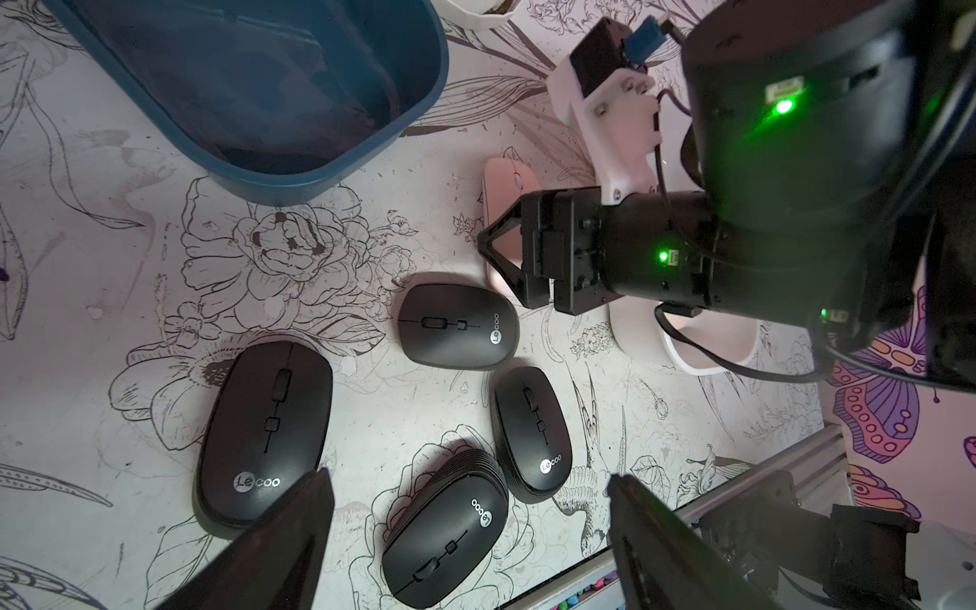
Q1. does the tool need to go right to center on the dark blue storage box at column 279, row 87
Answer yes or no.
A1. No

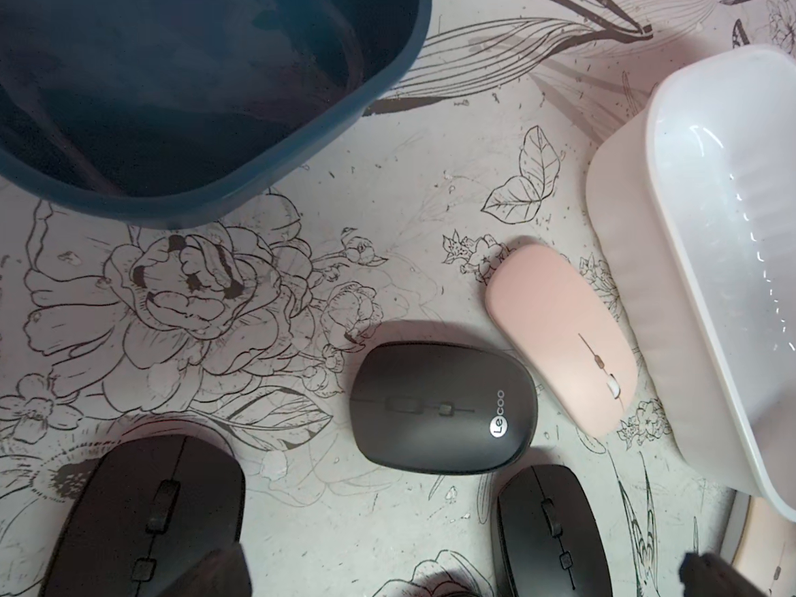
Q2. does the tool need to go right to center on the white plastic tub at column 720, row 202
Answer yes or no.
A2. Yes

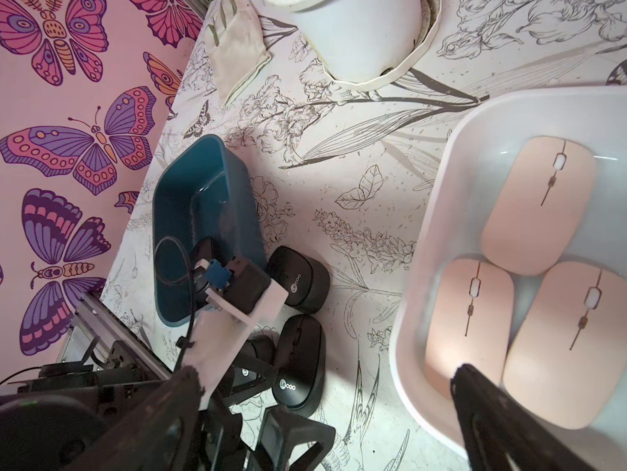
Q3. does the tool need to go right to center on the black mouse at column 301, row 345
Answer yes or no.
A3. No

